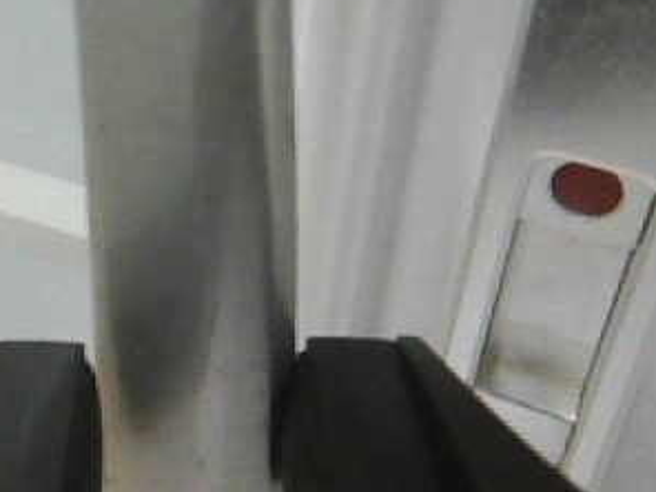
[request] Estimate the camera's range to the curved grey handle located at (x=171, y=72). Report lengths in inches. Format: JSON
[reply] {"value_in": 3.6}
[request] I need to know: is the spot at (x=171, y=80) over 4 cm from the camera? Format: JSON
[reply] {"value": true}
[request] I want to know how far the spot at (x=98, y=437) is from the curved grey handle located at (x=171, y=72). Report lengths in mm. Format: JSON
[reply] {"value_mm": 39}
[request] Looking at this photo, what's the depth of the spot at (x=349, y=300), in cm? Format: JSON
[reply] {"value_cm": 26.8}
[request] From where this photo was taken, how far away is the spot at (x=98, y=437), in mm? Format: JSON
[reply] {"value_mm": 108}
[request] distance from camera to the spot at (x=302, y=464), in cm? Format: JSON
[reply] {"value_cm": 9.9}
